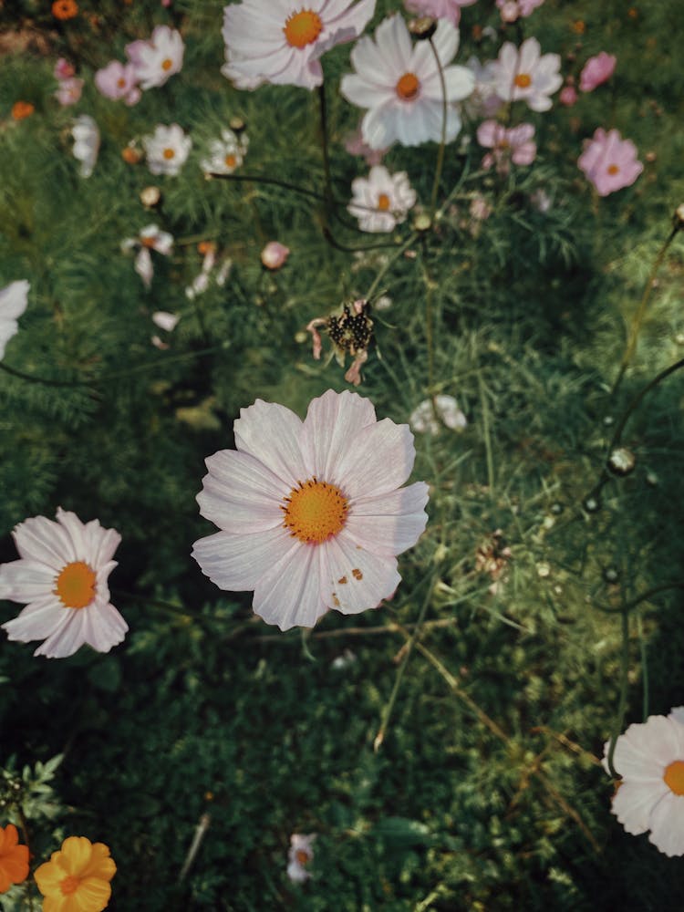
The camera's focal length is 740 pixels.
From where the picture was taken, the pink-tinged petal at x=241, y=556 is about 227 mm away.
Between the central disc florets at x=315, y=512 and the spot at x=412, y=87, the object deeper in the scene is the spot at x=412, y=87.
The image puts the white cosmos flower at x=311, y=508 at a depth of 228 mm.
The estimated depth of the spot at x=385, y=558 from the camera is 214 mm.
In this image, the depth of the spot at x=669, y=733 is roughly 253 mm.
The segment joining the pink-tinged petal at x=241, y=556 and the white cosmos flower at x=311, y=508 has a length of 26 mm.
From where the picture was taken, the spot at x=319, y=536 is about 228 mm away.
